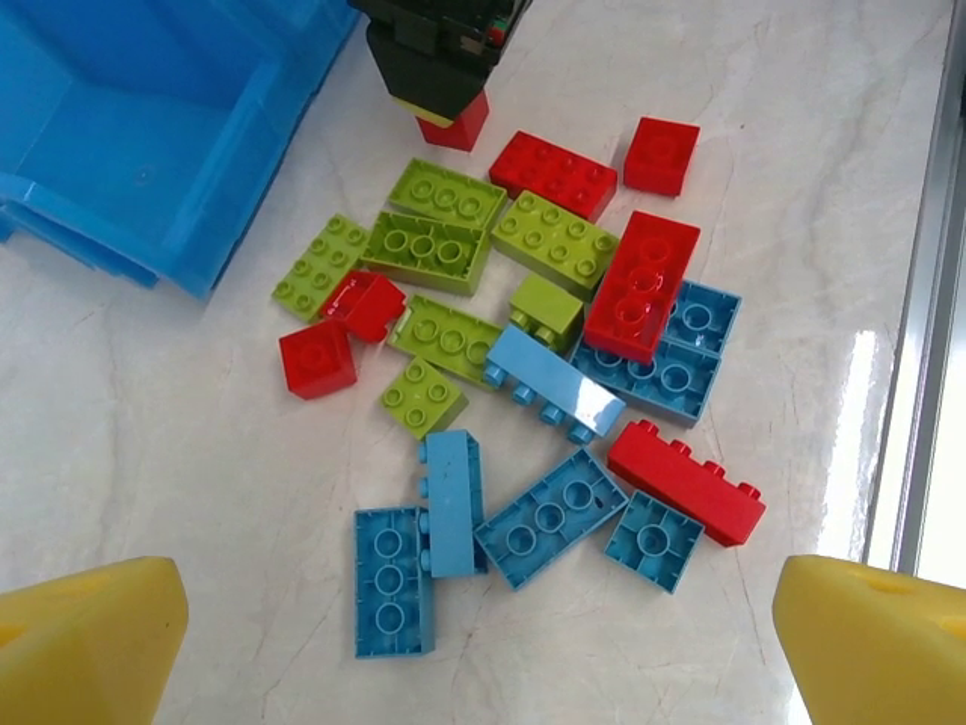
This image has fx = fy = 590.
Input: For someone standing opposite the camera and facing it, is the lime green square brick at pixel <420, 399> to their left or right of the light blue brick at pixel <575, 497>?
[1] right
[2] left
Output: [1]
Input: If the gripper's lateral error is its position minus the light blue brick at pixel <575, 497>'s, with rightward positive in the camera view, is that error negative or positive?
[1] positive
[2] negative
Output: [2]
